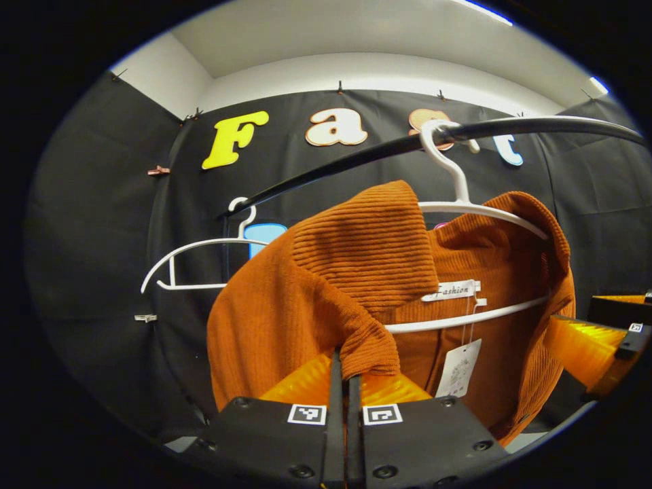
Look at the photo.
the black rail at (386, 149)/point (371, 345) farther from lens:
black rail at (386, 149)
range to the paper swing tag at (458, 368) (metres):
0.152
dist the neck label at (454, 291) to the orange ribbed garment at (318, 284) (metres):
0.125
lens-to-orange ribbed garment at (318, 284) distance (metres):
0.118
the neck label at (454, 291) distance to camera (metres):
0.161
